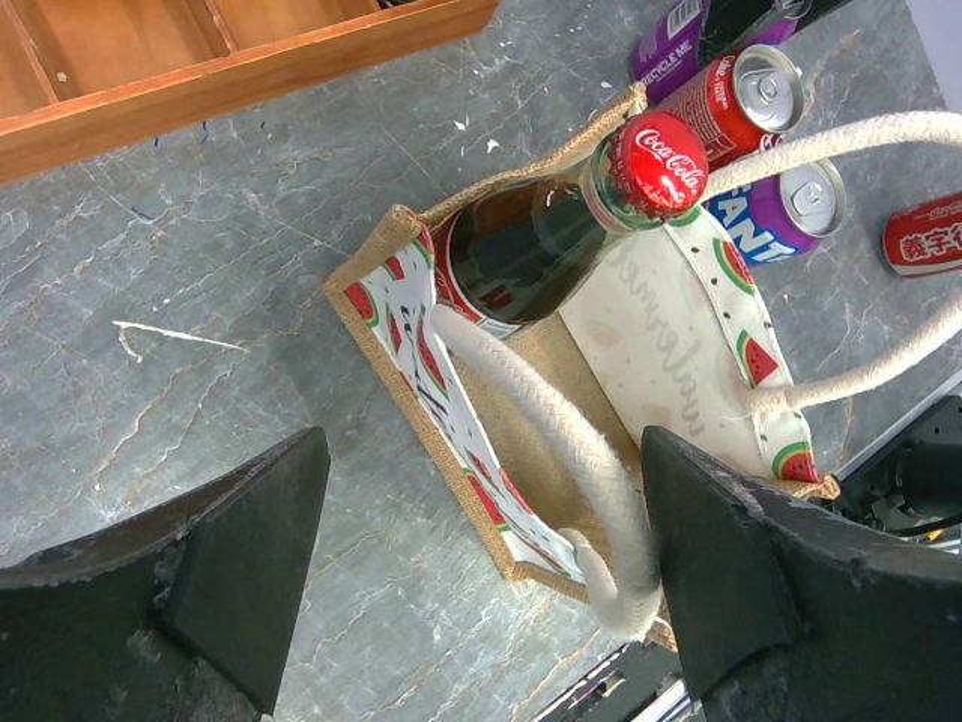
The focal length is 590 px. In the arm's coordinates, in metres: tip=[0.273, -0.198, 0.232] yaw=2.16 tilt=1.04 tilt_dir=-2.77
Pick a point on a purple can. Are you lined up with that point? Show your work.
Purple can: pixel (779, 217)
Going straight down, the gripper lands at: (358, 433)
Error right in the picture ≈ 0.225 m
Error up in the picture ≈ 0.125 m
Picture right, in the arm's axes = (cos(yaw), sin(yaw)) = (cos(2.16), sin(2.16)) = (-0.556, 0.831)
Picture up, in the arm's axes = (-sin(yaw), cos(yaw)) = (-0.831, -0.556)
Move = error right × picture right + error up × picture up = 0.225 × (-0.556, 0.831) + 0.125 × (-0.831, -0.556) = (-0.229, 0.117) m
Target = tip + move = (0.273, -0.198) + (-0.229, 0.117) = (0.044, -0.081) m
Length of the move = √((-0.229)² + 0.117²) = 0.257 m
Lined up (within 0.02 m)? 0.257 ≥ 0.02, so no
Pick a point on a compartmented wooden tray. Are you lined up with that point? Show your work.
Compartmented wooden tray: pixel (101, 75)
Going straight down, the gripper lands at: (358, 433)
Error right in the picture ≈ -0.144 m
Error up in the picture ≈ 0.193 m
Picture right, in the arm's axes = (cos(yaw), sin(yaw)) = (cos(2.16), sin(2.16)) = (-0.556, 0.831)
Picture up, in the arm's axes = (-sin(yaw), cos(yaw)) = (-0.831, -0.556)
Move = error right × picture right + error up × picture up = -0.144 × (-0.556, 0.831) + 0.193 × (-0.831, -0.556) = (-0.080, -0.227) m
Target = tip + move = (0.273, -0.198) + (-0.080, -0.227) = (0.193, -0.425) m
Length of the move = √((-0.080)² + (-0.227)²) = 0.241 m
Lined up (within 0.02 m)? 0.241 ≥ 0.02, so no
